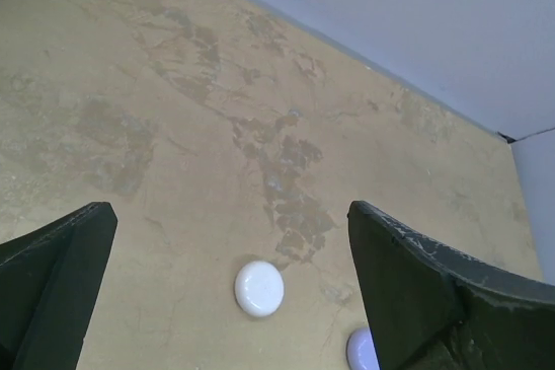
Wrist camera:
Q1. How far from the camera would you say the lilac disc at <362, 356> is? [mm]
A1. 397 mm

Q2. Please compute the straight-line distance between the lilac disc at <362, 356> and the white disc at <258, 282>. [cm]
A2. 14.3 cm

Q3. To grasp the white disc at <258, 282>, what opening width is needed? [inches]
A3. 1.9 in

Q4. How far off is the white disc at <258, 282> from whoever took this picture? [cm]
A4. 36.1 cm

